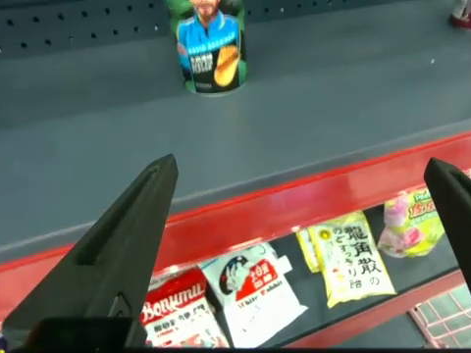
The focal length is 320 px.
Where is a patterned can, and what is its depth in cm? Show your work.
Position in the image: (209, 44)
Edge pixels: (176, 47), (244, 45)
Span in the image = √((244 - 176)² + (47 - 45)²) = 68 px
Actual span ≈ 6.1 cm
Depth = focal length × actual span / span in the image = 320 × 6.1 / 68 = 28.7 cm
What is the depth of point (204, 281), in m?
0.573
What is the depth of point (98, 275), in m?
0.077
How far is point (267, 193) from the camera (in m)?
0.233
